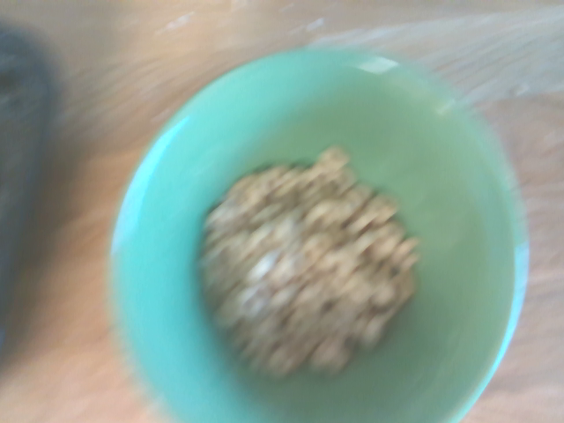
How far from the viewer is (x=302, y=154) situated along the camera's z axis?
0.870 ft

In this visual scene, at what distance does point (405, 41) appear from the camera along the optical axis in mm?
291

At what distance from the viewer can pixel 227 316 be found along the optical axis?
0.247m

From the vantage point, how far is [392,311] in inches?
9.78

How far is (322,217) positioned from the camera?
257 millimetres

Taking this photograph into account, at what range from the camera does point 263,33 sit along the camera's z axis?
28.7 cm

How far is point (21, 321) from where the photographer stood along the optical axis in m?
0.252

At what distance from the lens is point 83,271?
25.7 cm

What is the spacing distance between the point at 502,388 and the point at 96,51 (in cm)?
26.3

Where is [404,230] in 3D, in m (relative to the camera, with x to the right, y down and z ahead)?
(0.059, 0.012, 0.258)

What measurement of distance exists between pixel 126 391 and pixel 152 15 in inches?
7.50

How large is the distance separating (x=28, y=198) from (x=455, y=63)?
0.224m

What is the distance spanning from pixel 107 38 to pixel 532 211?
237 millimetres

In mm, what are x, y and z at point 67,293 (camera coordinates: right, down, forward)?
(-102, 41, 255)

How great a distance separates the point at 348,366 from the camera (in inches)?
9.49

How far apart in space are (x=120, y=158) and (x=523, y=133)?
20.8 centimetres

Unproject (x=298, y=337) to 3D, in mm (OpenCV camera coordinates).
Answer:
(7, 60, 245)
